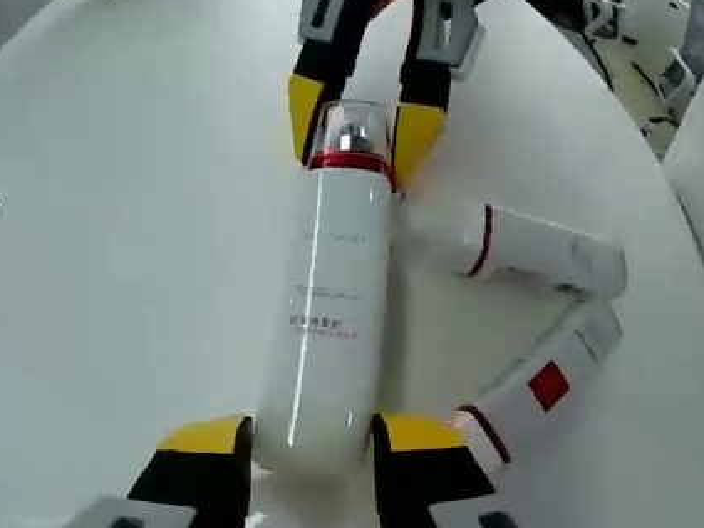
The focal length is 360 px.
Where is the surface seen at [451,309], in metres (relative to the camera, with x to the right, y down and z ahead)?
(0.048, 0.021, 0.162)

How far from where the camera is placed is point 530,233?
0.147 m

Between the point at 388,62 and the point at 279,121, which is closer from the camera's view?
the point at 279,121

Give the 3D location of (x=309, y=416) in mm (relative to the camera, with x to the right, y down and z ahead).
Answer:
(-12, 48, 102)

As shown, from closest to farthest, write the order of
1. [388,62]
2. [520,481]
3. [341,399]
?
1. [341,399]
2. [520,481]
3. [388,62]

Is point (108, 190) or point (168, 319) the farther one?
point (108, 190)

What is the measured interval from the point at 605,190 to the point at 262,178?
22.9cm

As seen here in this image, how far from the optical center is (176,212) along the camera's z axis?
185 mm

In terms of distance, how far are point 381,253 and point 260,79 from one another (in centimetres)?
18.8

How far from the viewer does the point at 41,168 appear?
20.9cm

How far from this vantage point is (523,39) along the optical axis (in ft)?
0.897

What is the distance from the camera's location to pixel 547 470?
12.8cm

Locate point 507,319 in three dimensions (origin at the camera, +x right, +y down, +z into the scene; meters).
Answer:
(0.076, 0.027, 0.160)

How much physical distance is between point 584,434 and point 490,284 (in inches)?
3.78

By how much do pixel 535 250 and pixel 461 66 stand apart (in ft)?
0.303

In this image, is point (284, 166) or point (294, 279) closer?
point (294, 279)

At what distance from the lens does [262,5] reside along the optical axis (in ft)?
0.996

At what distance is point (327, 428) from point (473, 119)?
207 millimetres

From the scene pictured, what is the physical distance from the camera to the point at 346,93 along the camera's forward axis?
227 mm

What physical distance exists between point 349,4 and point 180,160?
0.469 feet

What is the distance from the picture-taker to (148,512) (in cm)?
5.1

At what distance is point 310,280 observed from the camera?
0.400 ft

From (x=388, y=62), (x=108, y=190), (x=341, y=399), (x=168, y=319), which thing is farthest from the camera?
(x=388, y=62)
